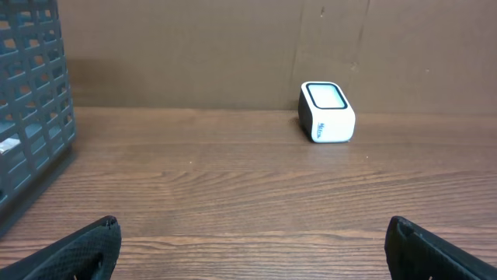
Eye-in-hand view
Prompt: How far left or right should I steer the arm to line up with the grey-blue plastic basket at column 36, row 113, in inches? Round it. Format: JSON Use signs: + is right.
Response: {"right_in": -10}

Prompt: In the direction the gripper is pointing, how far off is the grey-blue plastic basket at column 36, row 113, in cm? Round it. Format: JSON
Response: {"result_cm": 21}

